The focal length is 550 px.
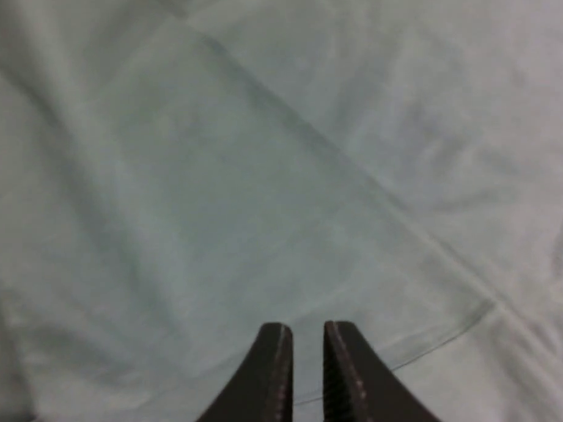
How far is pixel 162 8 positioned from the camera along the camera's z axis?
33.3 centimetres

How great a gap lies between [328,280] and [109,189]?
13.1cm

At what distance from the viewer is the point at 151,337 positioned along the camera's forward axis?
11.65 inches

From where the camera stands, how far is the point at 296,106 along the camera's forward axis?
32.2 cm

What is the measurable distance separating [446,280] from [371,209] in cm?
5.6

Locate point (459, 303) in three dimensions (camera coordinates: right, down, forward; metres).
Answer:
(0.097, 0.050, 0.300)

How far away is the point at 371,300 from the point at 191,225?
10.8 cm

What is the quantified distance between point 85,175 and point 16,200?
42 millimetres

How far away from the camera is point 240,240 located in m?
0.307

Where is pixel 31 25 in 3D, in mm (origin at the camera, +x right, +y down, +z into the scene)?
(-150, -112, 339)

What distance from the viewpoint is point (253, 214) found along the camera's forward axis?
0.310 metres

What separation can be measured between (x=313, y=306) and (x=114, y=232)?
117 millimetres

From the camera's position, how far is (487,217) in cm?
30.7

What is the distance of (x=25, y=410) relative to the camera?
0.958 feet

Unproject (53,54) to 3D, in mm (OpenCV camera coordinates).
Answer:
(-135, -93, 334)

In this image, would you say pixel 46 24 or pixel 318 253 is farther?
pixel 46 24

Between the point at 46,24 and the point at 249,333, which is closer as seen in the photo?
the point at 249,333

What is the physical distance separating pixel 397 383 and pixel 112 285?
0.788 feet

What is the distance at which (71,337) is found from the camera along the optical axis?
297 mm

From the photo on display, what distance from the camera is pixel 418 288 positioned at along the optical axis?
0.988 feet
